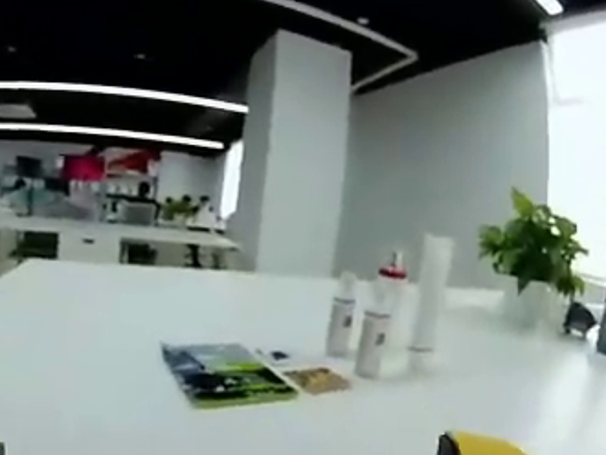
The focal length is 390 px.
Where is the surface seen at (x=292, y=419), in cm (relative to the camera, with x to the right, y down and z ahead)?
(-0.3, 18.0, 33.8)

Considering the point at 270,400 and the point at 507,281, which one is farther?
the point at 507,281

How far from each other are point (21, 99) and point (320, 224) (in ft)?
13.78

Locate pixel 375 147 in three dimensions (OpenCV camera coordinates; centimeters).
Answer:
(79.9, -85.3, 409.3)

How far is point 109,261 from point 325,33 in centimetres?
265.8

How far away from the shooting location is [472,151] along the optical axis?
2.90 metres

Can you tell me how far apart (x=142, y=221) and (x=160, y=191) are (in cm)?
81.1

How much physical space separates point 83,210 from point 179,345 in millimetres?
4282

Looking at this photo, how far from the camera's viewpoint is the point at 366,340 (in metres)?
0.48

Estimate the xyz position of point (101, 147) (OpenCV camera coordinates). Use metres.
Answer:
(-2.700, -1.165, 4.771)

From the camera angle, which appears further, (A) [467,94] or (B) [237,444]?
(A) [467,94]

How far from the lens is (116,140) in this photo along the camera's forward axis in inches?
191.62

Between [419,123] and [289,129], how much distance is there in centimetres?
129.6

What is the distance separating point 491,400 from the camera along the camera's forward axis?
431 millimetres

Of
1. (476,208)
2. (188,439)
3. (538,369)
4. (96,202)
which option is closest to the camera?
(188,439)

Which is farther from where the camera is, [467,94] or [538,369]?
[467,94]

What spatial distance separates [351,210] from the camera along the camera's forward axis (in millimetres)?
4350

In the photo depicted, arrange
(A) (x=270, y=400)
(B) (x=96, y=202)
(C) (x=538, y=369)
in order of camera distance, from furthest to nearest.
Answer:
(B) (x=96, y=202), (C) (x=538, y=369), (A) (x=270, y=400)

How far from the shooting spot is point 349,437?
0.32 metres

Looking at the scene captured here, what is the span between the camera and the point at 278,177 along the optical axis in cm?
306.4

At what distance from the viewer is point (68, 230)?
6.960 feet

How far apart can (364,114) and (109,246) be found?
3.16 m

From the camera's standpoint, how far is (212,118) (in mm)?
5213
